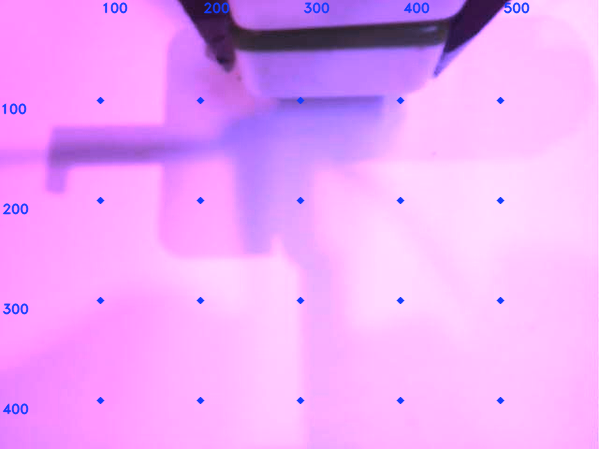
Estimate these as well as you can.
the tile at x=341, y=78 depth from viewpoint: 9.3cm
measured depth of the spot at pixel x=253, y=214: 11.1cm
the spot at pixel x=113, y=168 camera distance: 11.5cm
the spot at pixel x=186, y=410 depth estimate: 10.1cm
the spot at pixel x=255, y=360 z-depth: 10.3cm
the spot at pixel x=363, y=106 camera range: 11.6cm
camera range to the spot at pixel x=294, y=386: 10.2cm
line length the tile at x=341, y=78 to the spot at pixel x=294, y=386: 7.2cm
